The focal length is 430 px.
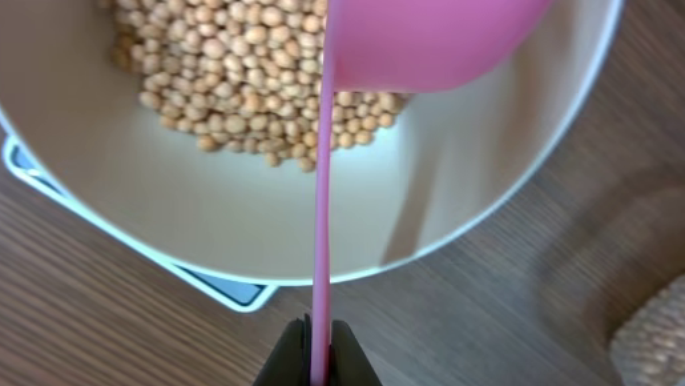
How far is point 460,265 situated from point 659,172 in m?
0.114

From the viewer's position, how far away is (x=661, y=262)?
0.833 feet

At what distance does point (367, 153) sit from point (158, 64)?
0.086 m

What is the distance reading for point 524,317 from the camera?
0.262m

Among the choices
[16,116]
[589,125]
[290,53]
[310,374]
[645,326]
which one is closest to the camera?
[310,374]

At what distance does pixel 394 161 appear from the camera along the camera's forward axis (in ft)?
0.538

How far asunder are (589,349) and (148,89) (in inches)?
11.22

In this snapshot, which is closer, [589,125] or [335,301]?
[589,125]

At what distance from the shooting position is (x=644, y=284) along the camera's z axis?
0.258 metres

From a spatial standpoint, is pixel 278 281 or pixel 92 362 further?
pixel 92 362

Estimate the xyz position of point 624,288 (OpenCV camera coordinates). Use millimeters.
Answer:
(163, 55, 258)

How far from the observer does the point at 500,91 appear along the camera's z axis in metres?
0.140

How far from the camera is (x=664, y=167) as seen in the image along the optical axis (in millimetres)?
235

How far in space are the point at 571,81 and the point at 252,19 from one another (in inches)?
4.02

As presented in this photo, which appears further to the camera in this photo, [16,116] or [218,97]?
[218,97]

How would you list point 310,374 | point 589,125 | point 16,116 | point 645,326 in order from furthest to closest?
point 645,326, point 589,125, point 16,116, point 310,374

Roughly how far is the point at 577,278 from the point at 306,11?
21.4 cm

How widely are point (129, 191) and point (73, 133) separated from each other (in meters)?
0.024

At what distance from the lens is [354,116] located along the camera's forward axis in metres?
0.170

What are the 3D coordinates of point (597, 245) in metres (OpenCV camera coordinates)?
(0.142, 0.029, 0.248)

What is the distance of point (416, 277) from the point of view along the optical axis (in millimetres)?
251

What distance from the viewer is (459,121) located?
0.151 m

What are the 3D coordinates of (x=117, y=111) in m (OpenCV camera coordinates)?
(-0.081, -0.029, 0.149)
